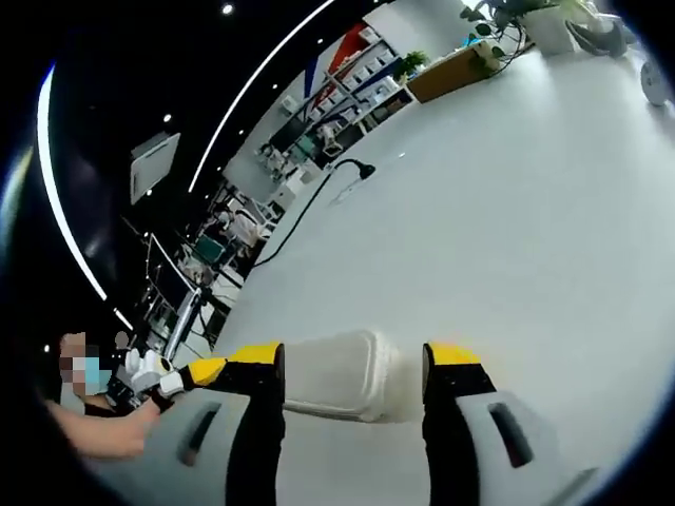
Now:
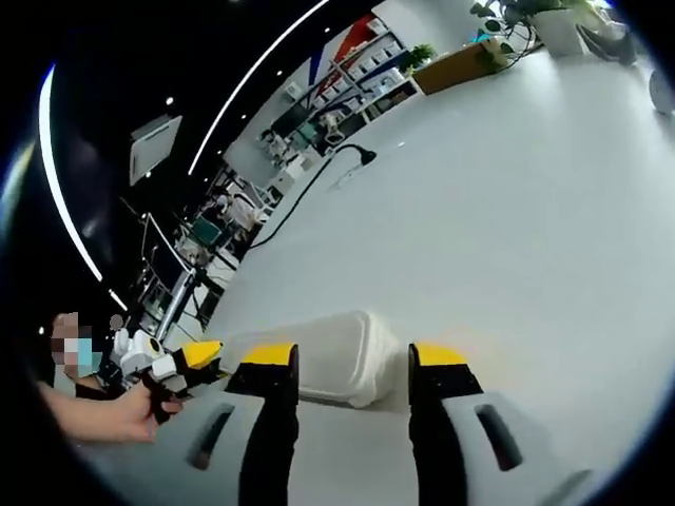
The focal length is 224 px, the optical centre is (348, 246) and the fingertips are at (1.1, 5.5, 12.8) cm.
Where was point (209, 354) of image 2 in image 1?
[214, 370]
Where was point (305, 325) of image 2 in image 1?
[312, 342]
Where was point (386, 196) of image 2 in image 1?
[388, 209]
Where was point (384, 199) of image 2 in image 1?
[386, 213]
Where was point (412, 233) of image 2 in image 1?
[415, 245]
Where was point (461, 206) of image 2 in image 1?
[461, 215]
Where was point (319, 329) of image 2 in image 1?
[328, 346]
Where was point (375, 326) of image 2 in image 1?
[381, 345]
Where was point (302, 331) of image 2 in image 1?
[312, 348]
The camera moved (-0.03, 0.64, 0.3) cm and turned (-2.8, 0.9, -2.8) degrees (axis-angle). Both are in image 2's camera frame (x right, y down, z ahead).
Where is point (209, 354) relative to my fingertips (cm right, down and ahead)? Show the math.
In image 1: (214, 370)
Lens distortion: too large to triangulate
Estimated depth ~ 17.7 cm
Right of the camera ~ -14.4 cm
Down from the camera ~ 11.2 cm
From the fingertips = (right, down, depth) - fingertips = (-14.4, 11.2, 17.7) - (1.1, 5.5, 12.8) = (-15.5, 5.7, 4.9) cm
Between the fingers? no
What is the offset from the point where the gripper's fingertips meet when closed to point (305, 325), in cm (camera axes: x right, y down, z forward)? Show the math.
In image 1: (312, 342)
Lens distortion: small
Without the rotation = (312, 342) rotated by (2.8, -0.9, 2.8) degrees = (305, 328)
Disparity in y = 328 - 325 = 3 px, too small to triangulate
Estimated depth ~ 14.9 cm
Right of the camera ~ -3.1 cm
Down from the camera ~ 5.6 cm
From the fingertips = (right, down, depth) - fingertips = (-3.1, 5.6, 14.9) - (1.1, 5.5, 12.8) = (-4.2, 0.1, 2.1) cm
Between the fingers? no
